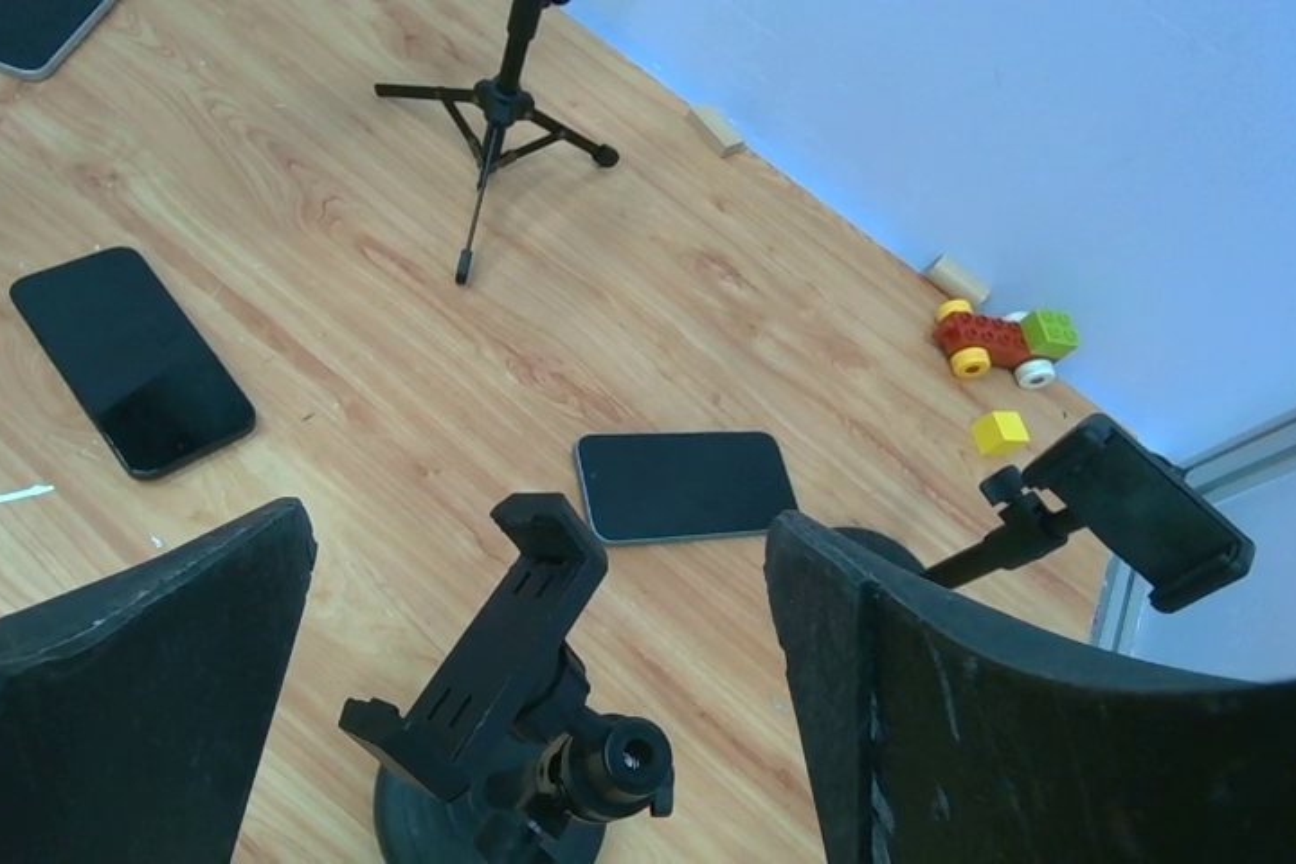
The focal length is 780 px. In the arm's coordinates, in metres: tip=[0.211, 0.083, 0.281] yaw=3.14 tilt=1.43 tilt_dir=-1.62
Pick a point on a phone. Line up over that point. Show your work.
Phone: at (152, 386)
Where the gripper would land: (470, 618)
Gap right in the picture: about -0.148 m
Gap up in the picture: about 0.175 m
Picture right, in the arm's axes = (cos(yaw), sin(yaw)) = (cos(3.14), sin(3.14)) = (-1.000, 0.002)
Picture up, in the arm's axes = (-sin(yaw), cos(yaw)) = (-0.002, -1.000)
Move = gap right * picture right + gap up * picture up = -0.148 * (-1.000, 0.002) + 0.175 * (-0.002, -1.000) = (0.148, -0.175) m
New position = tip + move = (0.211, 0.083) + (0.148, -0.175) = (0.359, -0.092) m
Length of the move = sqrt(0.148^2 + (-0.175)^2) = 0.229 m
Lined up before moving (within 0.02 m)? 0.229 >= 0.02, so no
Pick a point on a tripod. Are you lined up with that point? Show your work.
Tripod: at (508, 107)
Where the gripper would land: (470, 618)
Gap right in the picture: about 0.025 m
Gap up in the picture: about 0.387 m
Picture right, in the arm's axes = (cos(yaw), sin(yaw)) = (cos(3.14), sin(3.14)) = (-1.000, 0.002)
Picture up, in the arm's axes = (-sin(yaw), cos(yaw)) = (-0.002, -1.000)
Move = gap right * picture right + gap up * picture up = 0.025 * (-1.000, 0.002) + 0.387 * (-0.002, -1.000) = (-0.026, -0.387) m
New position = tip + move = (0.211, 0.083) + (-0.026, -0.387) = (0.185, -0.304) m
Length of the move = sqrt((-0.026)^2 + (-0.387)^2) = 0.388 m
Lined up (within 0.02 m)? 0.388 >= 0.02, so no
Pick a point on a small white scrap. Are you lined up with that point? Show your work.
Small white scrap: at (36, 490)
Where the gripper would land: (470, 618)
Gap right in the picture: about -0.185 m
Gap up in the picture: about 0.110 m
Picture right, in the arm's axes = (cos(yaw), sin(yaw)) = (cos(3.14), sin(3.14)) = (-1.000, 0.002)
Picture up, in the arm's axes = (-sin(yaw), cos(yaw)) = (-0.002, -1.000)
Move = gap right * picture right + gap up * picture up = -0.185 * (-1.000, 0.002) + 0.110 * (-0.002, -1.000) = (0.185, -0.110) m
New position = tip + move = (0.211, 0.083) + (0.185, -0.110) = (0.396, -0.027) m
Length of the move = sqrt(0.185^2 + (-0.110)^2) = 0.215 m
Lined up (within 0.02 m)? 0.215 >= 0.02, so no
